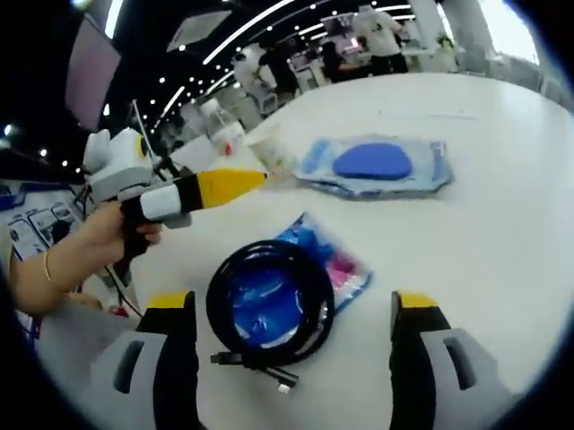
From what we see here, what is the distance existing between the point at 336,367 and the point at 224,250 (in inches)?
7.95

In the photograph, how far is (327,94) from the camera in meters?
0.687

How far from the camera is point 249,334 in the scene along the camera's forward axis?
134 millimetres

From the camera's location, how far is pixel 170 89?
3448 millimetres

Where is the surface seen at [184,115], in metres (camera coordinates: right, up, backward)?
(-2.859, 2.601, -4.041)

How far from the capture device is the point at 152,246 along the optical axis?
383 millimetres

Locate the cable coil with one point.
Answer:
(217, 305)

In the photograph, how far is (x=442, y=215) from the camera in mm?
140

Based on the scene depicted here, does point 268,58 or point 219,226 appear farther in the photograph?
point 268,58

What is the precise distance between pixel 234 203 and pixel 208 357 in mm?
252

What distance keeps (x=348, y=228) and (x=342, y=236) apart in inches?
0.45

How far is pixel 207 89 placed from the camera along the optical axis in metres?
3.905

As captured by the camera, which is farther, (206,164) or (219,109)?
(206,164)

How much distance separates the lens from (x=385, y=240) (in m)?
0.156

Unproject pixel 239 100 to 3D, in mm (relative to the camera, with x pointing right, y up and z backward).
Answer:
(-1366, 2936, -4276)

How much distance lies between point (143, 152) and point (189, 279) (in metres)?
0.182

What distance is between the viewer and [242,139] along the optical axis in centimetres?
32.2

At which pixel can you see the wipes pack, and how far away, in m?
[373,166], 0.219 m

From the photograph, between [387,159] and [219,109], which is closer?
[387,159]
